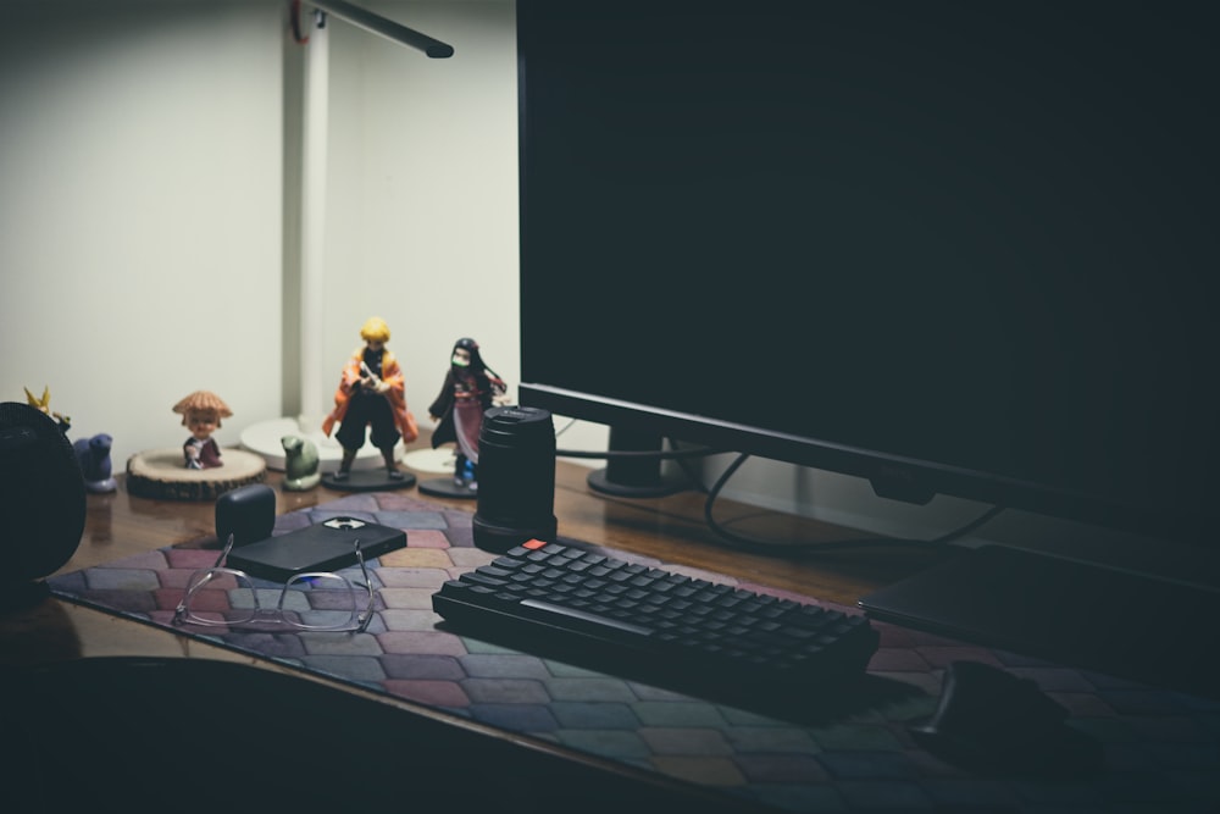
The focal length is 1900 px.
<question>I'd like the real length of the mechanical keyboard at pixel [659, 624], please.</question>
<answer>Around 1.0 ft.</answer>
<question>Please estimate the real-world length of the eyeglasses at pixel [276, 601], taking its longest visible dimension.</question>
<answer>Around 0.4 ft.</answer>
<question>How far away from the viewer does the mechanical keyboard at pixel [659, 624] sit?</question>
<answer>Around 4.2 ft.</answer>
